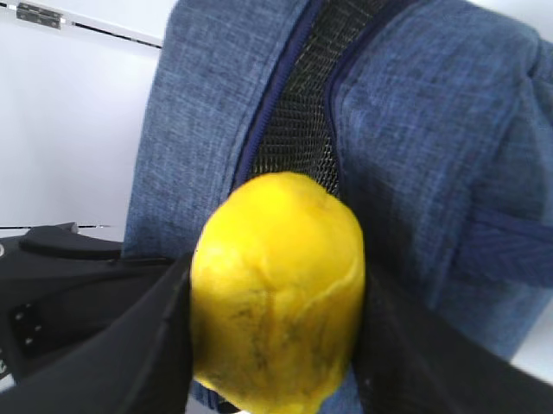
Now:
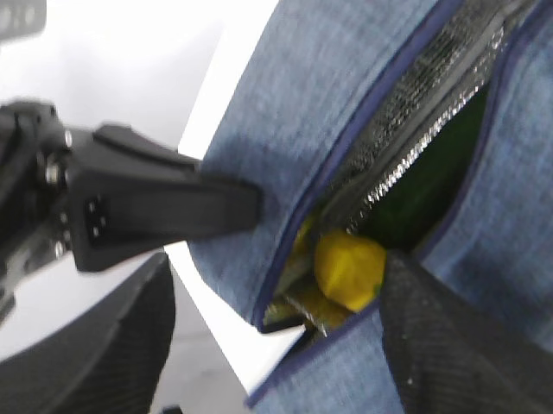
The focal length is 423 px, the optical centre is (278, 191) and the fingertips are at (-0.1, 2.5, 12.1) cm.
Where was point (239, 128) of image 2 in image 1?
[145, 210]
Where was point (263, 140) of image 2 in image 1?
[168, 217]
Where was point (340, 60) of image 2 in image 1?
[210, 132]
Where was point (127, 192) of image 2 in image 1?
[55, 294]
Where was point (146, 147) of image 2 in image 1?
[70, 244]
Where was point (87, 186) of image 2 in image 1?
[14, 299]
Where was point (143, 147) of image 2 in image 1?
[67, 245]
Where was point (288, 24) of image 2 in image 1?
[162, 108]
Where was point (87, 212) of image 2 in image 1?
[14, 322]
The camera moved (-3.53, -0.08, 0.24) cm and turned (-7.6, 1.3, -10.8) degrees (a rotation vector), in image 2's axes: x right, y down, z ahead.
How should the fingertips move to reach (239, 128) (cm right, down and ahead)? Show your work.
Same point in image 1: (145, 210)
Lens distortion: small
Without the rotation = (145, 210) rotated by (7.6, -1.3, 10.8) degrees = (138, 127)
Disparity in x = 138 - 239 = -101 px
Pixels from centre = 138 - 278 = -140 px
Depth = (focal length * move right - pixels from centre * move ahead) / disparity = (423 * (-3.53) - (-140) * 0.24) / (-101) = (-1493.19 - (-33.6)) / (-101) = -1459.59 / (-101) = 14.5 cm
Right of the camera = (x - centre x) * depth / focal length = (239 - 278) * 14.5 / 423 = -1.3 cm
Down from the camera = (y - centre y) * depth / focal length = (128 - 191) * 14.5 / 423 = -2.2 cm
From the fingertips = (right, down, depth) - fingertips = (-1.3, -2.2, 14.5) - (-0.1, 2.5, 12.1) = (-1.2, -4.7, 2.4) cm
Would closing now pinch that exact spot? no
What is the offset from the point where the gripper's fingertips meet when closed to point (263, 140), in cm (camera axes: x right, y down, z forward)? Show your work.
Same point in image 1: (168, 217)
Lens distortion: small
Without the rotation = (168, 217) rotated by (7.6, -1.3, 10.8) degrees = (160, 139)
Disparity in x = 160 - 263 = -103 px
Pixels from centre = 160 - 278 = -118 px
Depth = (focal length * move right - pixels from centre * move ahead) / disparity = (423 * (-3.53) - (-118) * 0.24) / (-103) = (-1493.19 - (-28.32)) / (-103) = -1464.87 / (-103) = 14.2 cm
Right of the camera = (x - centre x) * depth / focal length = (263 - 278) * 14.2 / 423 = -0.5 cm
Down from the camera = (y - centre y) * depth / focal length = (140 - 191) * 14.2 / 423 = -1.7 cm
From the fingertips = (right, down, depth) - fingertips = (-0.5, -1.7, 14.2) - (-0.1, 2.5, 12.1) = (-0.4, -4.2, 2.1) cm
Would closing now pinch that exact spot? no
